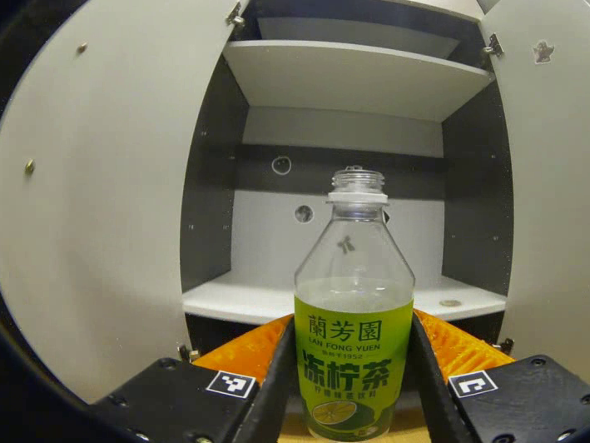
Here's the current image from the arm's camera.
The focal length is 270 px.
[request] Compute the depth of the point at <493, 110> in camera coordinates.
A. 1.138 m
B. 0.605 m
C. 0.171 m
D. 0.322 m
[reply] D. 0.322 m
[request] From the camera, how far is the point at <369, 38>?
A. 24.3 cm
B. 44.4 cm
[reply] B. 44.4 cm
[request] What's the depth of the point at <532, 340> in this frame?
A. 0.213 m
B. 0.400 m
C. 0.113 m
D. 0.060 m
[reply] A. 0.213 m
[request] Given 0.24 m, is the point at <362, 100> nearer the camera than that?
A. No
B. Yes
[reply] A. No
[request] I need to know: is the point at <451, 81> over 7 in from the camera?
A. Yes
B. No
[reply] A. Yes
